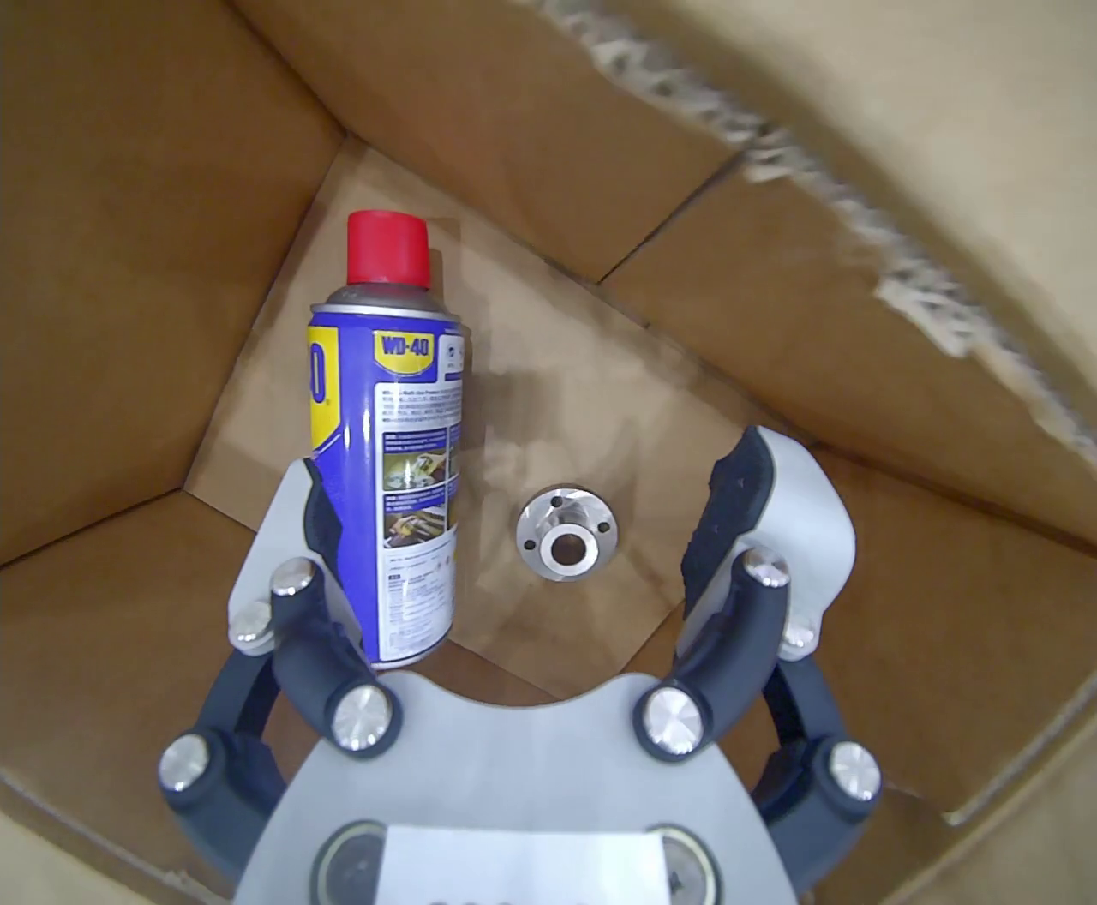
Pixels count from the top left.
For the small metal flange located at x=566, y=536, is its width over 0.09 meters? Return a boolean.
false
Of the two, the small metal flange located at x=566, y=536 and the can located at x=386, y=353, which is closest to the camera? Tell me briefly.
The can is closest.
